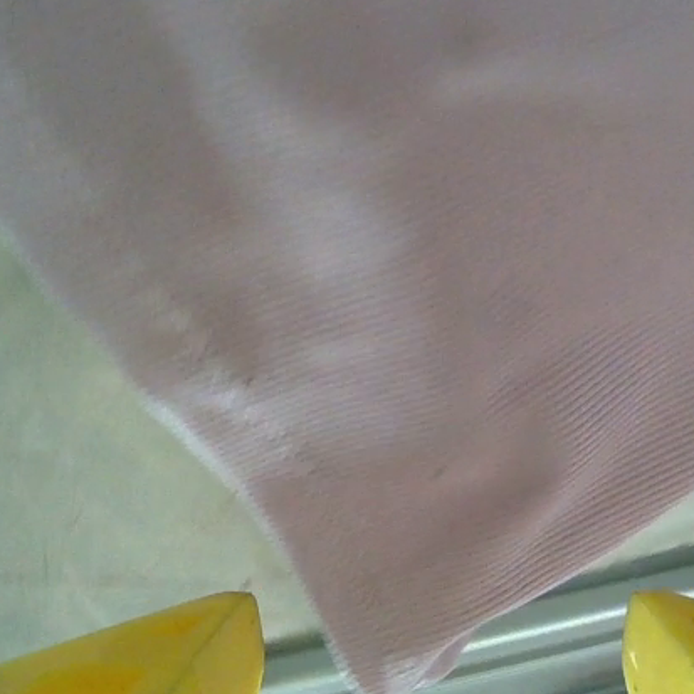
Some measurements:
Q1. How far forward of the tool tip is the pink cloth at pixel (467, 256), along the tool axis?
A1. 4.9 cm

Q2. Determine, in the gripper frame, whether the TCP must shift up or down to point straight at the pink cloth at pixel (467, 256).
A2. up

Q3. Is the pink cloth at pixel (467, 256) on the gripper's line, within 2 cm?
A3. no

